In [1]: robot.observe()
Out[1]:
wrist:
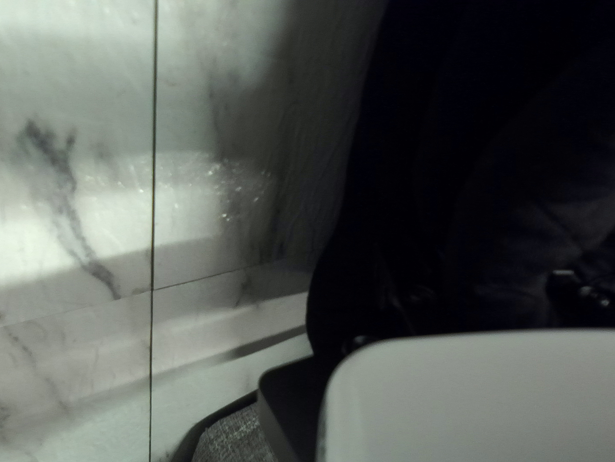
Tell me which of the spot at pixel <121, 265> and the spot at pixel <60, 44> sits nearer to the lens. the spot at pixel <60, 44>
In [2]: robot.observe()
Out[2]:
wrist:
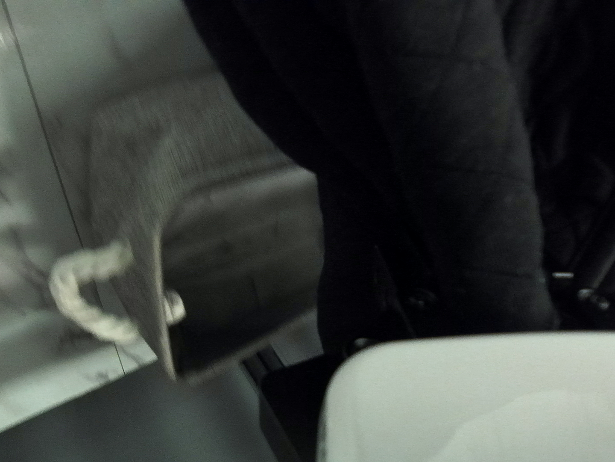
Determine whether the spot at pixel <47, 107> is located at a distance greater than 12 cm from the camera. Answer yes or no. yes
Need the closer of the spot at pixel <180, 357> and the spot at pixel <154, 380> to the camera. the spot at pixel <180, 357>
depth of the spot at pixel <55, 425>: 46.9 cm
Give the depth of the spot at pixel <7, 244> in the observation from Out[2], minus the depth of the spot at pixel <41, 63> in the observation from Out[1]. 21.3 cm
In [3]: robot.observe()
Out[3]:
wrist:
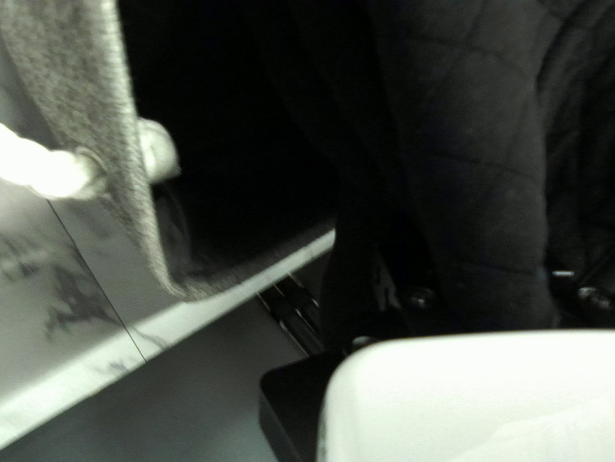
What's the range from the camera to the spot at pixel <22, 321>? 29.3 cm
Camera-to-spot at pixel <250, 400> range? 42.4 cm
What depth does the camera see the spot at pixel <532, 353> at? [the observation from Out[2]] 7.9 cm
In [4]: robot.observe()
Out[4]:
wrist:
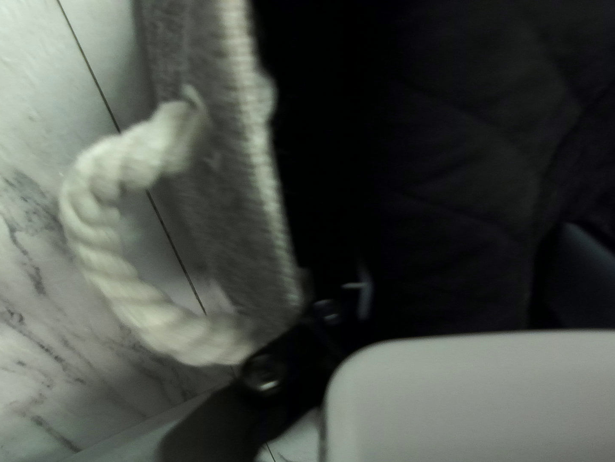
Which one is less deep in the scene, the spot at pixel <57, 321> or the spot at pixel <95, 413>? the spot at pixel <57, 321>
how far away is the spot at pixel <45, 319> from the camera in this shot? 21.2 cm
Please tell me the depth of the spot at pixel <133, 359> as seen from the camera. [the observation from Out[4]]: 24.8 cm
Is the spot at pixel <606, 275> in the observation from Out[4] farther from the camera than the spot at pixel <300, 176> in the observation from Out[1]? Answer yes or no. no
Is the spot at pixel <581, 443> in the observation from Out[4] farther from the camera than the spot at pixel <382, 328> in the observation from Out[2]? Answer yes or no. no
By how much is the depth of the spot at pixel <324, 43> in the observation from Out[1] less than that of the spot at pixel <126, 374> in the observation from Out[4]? 11.3 cm
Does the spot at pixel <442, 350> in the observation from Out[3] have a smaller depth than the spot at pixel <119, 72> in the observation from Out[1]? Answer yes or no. yes
